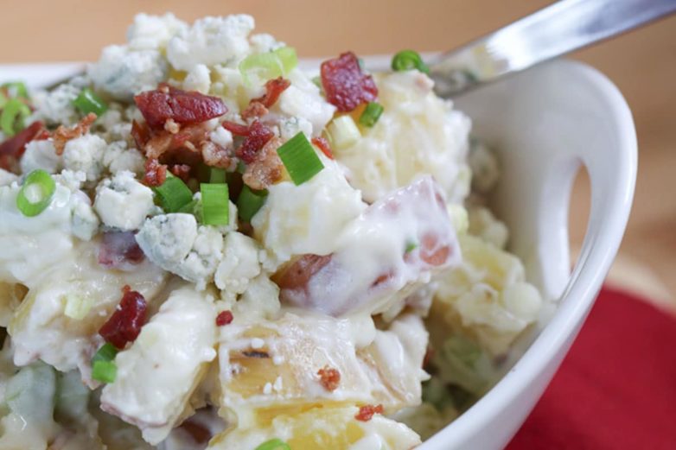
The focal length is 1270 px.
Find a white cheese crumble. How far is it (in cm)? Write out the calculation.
Pixel: (182, 246)
Opposite edges: (142, 226), (217, 264)
Apparent size = √((217 − 142)² + (264 − 226)²) = 84 px
Real size ≈ 1.5 cm
Depth = focal length × real size ÷ apparent size = 1270 × 1.5 ÷ 84 = 22.7 cm
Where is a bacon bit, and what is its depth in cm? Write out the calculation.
Pixel: (177, 106)
Opposite edges: (136, 104), (226, 108)
Apparent size = √((226 − 136)² + (108 − 104)²) = 90 px
Real size ≈ 1.8 cm
Depth = focal length × real size ÷ apparent size = 1270 × 1.8 ÷ 90 = 25.4 cm
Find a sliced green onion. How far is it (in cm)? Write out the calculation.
Pixel: (269, 64)
Opposite edges: (240, 72), (296, 56)
Apparent size = √((296 − 240)² + (72 − 56)²) = 58 px
Real size ≈ 1.2 cm
Depth = focal length × real size ÷ apparent size = 1270 × 1.2 ÷ 58 = 26.3 cm
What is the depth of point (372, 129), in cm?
26.6
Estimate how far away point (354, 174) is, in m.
0.26
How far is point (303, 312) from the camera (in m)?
0.24
